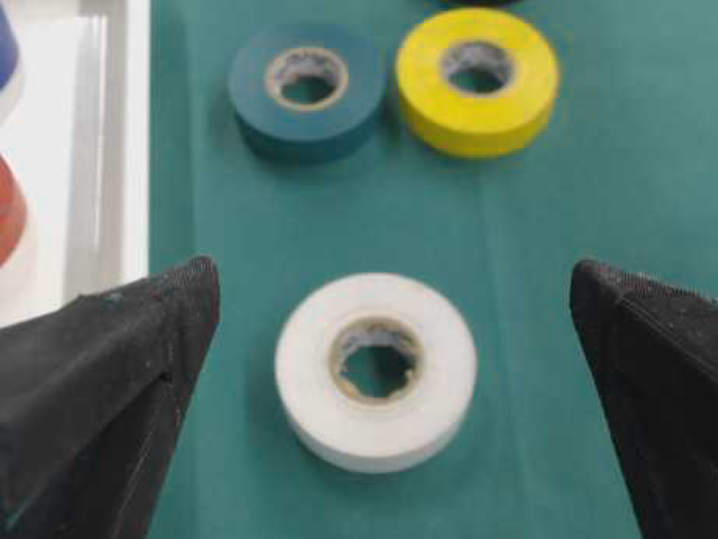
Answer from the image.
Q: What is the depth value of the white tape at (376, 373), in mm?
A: 404
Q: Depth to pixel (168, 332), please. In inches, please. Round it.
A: 6
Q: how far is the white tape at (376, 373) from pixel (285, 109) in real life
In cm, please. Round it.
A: 13
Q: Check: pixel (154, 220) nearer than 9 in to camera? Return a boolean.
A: false
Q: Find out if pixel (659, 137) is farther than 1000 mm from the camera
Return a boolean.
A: false
